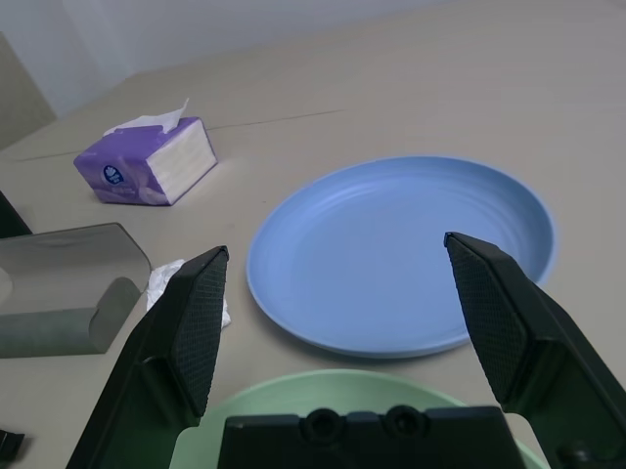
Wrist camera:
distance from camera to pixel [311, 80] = 658 millimetres
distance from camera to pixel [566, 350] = 73 millimetres
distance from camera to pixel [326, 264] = 269 millimetres
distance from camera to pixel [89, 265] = 335 millimetres
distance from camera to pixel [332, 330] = 222 millimetres
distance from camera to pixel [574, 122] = 340 millimetres
